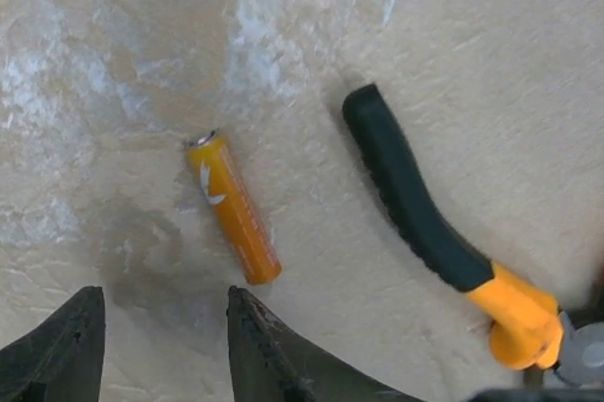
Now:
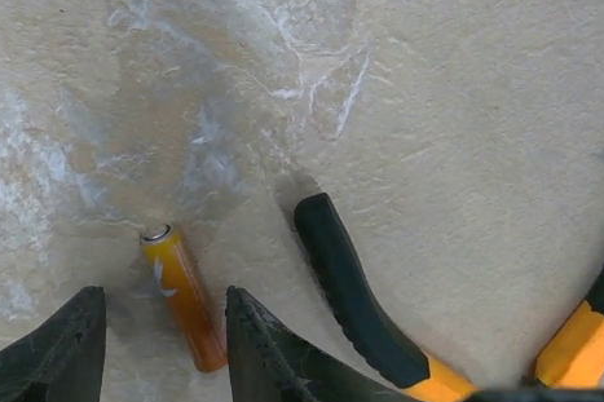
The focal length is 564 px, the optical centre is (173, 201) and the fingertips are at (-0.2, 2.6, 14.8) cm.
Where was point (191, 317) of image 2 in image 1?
[240, 228]
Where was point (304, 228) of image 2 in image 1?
[355, 121]
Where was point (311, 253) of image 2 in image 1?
[363, 150]
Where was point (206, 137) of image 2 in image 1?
[246, 36]
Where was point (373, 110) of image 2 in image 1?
out of view
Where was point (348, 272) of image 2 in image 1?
[403, 165]
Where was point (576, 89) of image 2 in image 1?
out of view
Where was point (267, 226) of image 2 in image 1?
[313, 130]
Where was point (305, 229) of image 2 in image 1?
[356, 123]
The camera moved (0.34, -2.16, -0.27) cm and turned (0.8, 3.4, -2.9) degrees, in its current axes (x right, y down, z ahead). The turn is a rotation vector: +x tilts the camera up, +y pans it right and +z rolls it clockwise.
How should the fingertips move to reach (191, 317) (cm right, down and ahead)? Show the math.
Match in image 1: (240, 228)
Lens distortion: small
Without the rotation = (240, 228) rotated by (-0.8, -3.4, 2.9) degrees = (205, 238)
Disparity in y = 238 - 317 = -79 px
Pixels from centre = 238 - 201 = 37 px
Depth = (focal length × move down - pixels from centre × move ahead) / disparity = (564 × (-2.16) - 37 × (-0.27)) / (-79) = (-1218.24 - (-9.99)) / (-79) = -1208.25 / (-79) = 15.3 cm
Right of the camera = (x - centre x) × depth / focal length = (191 - 173) × 15.3 / 564 = 0.5 cm
Down from the camera = (y - centre y) × depth / focal length = (317 - 201) × 15.3 / 564 = 3.1 cm
From the fingertips = (right, down, depth) - fingertips = (0.5, 3.1, 15.3) - (-0.2, 2.6, 14.8) = (0.7, 0.5, 0.5) cm
Would closing now pinch that exact spot? yes
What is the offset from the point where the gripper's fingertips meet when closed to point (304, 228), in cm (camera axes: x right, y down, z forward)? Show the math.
Match in image 1: (355, 121)
Lens distortion: small
Without the rotation = (355, 121) rotated by (-0.8, -3.4, 2.9) degrees = (322, 139)
Disparity in y = 139 - 228 = -89 px
Pixels from centre = 139 - 201 = -62 px
Depth = (focal length × move down - pixels from centre × move ahead) / disparity = (564 × (-2.16) - (-62) × (-0.27)) / (-89) = (-1218.24 - 16.74) / (-89) = -1234.98 / (-89) = 13.9 cm
Right of the camera = (x - centre x) × depth / focal length = (304 - 173) × 13.9 / 564 = 3.2 cm
Down from the camera = (y - centre y) × depth / focal length = (228 - 201) × 13.9 / 564 = 0.7 cm
From the fingertips = (right, down, depth) - fingertips = (3.2, 0.7, 13.9) - (-0.2, 2.6, 14.8) = (3.4, -1.9, -0.9) cm
Would closing now pinch that exact spot? no
